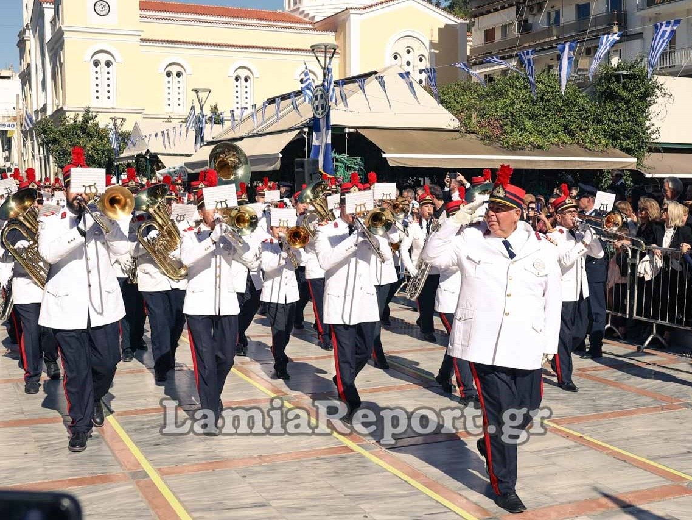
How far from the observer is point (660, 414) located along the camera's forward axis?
7.47 m

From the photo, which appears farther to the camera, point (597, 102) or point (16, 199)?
point (597, 102)

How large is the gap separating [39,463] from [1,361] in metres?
4.07

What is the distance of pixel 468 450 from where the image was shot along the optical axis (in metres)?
6.44

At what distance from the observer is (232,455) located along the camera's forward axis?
20.7 feet

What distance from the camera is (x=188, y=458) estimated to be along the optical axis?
6218 millimetres

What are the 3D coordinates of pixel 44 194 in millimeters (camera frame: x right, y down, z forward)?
(-3381, -731, 9844)

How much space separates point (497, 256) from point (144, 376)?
4.87 meters

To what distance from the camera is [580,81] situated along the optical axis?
28178 millimetres

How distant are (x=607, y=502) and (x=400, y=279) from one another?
998 centimetres

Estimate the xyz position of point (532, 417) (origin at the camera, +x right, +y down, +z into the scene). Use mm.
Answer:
(1199, 1012, 5711)

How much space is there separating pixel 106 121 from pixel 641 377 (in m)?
50.0

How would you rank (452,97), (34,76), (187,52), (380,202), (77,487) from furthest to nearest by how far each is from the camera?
(34,76) → (187,52) → (452,97) → (380,202) → (77,487)

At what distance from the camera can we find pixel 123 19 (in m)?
54.5

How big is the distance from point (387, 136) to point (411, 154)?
4.23 feet

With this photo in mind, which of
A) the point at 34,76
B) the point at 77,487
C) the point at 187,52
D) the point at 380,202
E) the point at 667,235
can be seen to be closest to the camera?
the point at 77,487

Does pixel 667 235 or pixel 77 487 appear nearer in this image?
pixel 77 487

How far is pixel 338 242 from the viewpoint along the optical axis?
7356 millimetres

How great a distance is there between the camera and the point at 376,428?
23.0 feet

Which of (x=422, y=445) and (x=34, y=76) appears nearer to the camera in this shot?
(x=422, y=445)

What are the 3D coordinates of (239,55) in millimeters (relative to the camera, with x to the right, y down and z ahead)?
(-7001, -13398, 57877)

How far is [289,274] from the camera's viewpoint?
9584 millimetres

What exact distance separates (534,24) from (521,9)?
1340 mm
